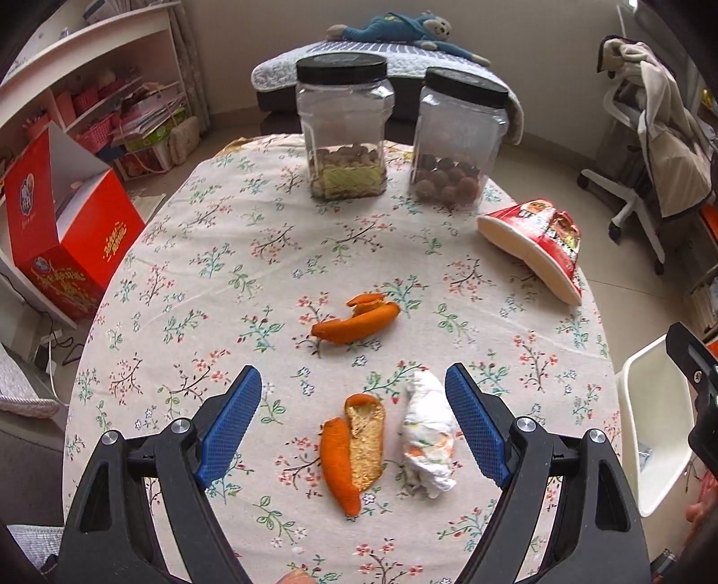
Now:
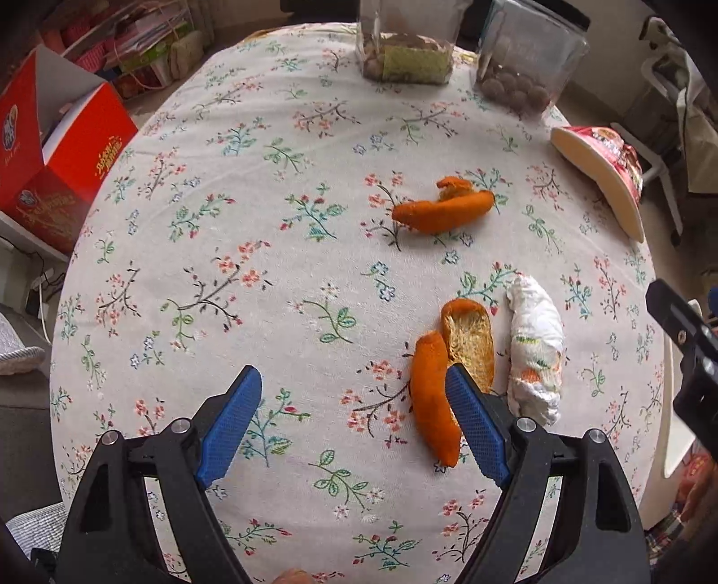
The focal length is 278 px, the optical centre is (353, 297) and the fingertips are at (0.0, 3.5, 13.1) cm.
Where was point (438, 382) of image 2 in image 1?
[342, 453]
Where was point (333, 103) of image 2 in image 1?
[282, 229]
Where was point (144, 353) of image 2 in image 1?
[145, 420]
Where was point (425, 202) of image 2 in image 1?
[335, 321]
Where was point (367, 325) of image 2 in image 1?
[293, 412]
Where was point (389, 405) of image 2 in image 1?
[308, 468]
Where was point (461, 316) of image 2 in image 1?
[361, 407]
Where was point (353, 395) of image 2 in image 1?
[283, 459]
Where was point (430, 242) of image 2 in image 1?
[344, 350]
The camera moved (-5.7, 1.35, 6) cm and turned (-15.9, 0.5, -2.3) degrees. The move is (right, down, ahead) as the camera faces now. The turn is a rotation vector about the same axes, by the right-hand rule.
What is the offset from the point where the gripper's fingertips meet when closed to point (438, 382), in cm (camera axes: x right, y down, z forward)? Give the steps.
Same point in image 1: (342, 453)
Lens distortion: too large to triangulate
Depth by eye ≈ 12.8 cm
Right of the camera ≈ 4.2 cm
Down from the camera ≈ 4.2 cm
From the fingertips = (right, down, depth) − fingertips = (4.2, 4.2, 12.8) − (0.0, 3.5, 13.1) = (4.2, 0.7, -0.3) cm
If I closed now, would that point be between the fingertips? maybe
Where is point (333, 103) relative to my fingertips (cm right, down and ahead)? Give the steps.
Same point in image 1: (282, 229)
Lens distortion: significant, but it mostly cancels in the depth
Without the rotation = (282, 229) rotated by (15.9, -0.5, 2.3) degrees = (276, 135)
Shift in x = 276 − 333 = -57 px
Pixels from centre = 276 − 353 = -77 px
Depth = (focal length × move right − pixels from centre × move ahead) ÷ shift = (278 × (-5.7) − (-77) × 6) ÷ (-57) = (-1584.6 − (-462)) ÷ (-57) = -1122.6 ÷ (-57) = 19.7 cm
Right of the camera ≈ -1.7 cm
Down from the camera ≈ -16.9 cm
From the fingertips = (right, down, depth) − fingertips = (-1.7, -16.9, 19.7) − (0.0, 3.5, 13.1) = (-1.7, -20.4, 6.6) cm
If I closed now, would that point be between the fingertips? no
